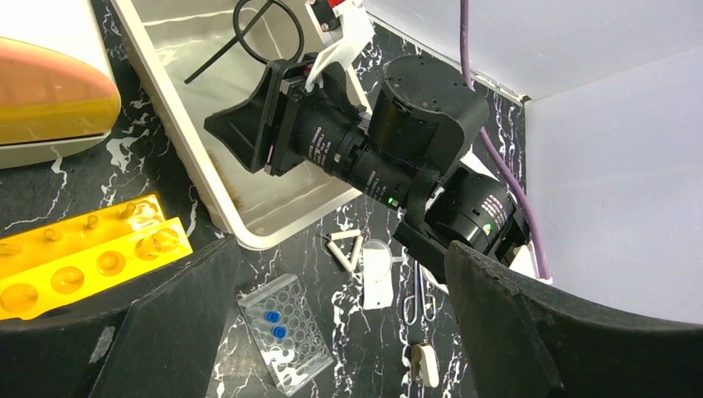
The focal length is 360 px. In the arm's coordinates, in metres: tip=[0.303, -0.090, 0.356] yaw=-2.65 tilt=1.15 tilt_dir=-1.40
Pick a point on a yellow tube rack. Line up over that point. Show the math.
Yellow tube rack: at (83, 266)
Spot straight below the gripper: (178, 257)
Error right in the picture ≈ -0.091 m
Error up in the picture ≈ -0.010 m
Picture right, in the arm's axes = (cos(yaw), sin(yaw)) = (cos(-2.65), sin(-2.65)) = (-0.882, -0.472)
Picture up, in the arm's axes = (-sin(yaw), cos(yaw)) = (0.472, -0.882)
Move = error right * picture right + error up * picture up = -0.091 * (-0.882, -0.472) + (-0.010) * (0.472, -0.882) = (0.076, 0.052) m
Goal = tip + move = (0.303, -0.090) + (0.076, 0.052) = (0.379, -0.038) m
Distance to move = sqrt(0.076^2 + 0.052^2) = 0.092 m
Lined up already (within 0.02 m)? 0.092 >= 0.02, so no
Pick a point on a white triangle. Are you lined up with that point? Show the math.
White triangle: at (346, 249)
Spot straight below the gripper: (178, 257)
Error right in the picture ≈ 0.242 m
Error up in the picture ≈ 0.016 m
Picture right, in the arm's axes = (cos(yaw), sin(yaw)) = (cos(-2.65), sin(-2.65)) = (-0.882, -0.472)
Picture up, in the arm's axes = (-sin(yaw), cos(yaw)) = (0.472, -0.882)
Move = error right * picture right + error up * picture up = 0.242 * (-0.882, -0.472) + 0.016 * (0.472, -0.882) = (-0.206, -0.128) m
Goal = tip + move = (0.303, -0.090) + (-0.206, -0.128) = (0.097, -0.218) m
Distance to move = sqrt((-0.206)^2 + (-0.128)^2) = 0.243 m
Lined up (within 0.02 m)? 0.243 >= 0.02, so no
